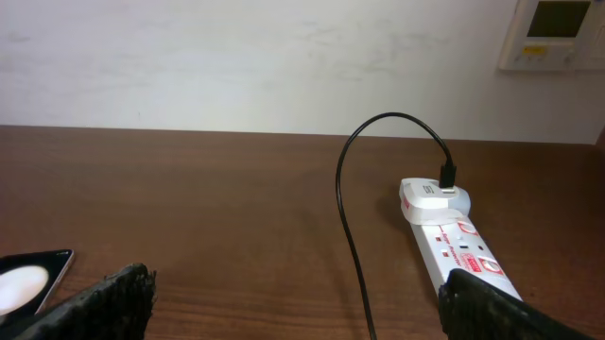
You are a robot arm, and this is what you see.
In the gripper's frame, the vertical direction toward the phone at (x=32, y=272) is down.
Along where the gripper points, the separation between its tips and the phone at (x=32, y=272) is 15.5 cm.
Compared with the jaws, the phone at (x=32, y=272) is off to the left.
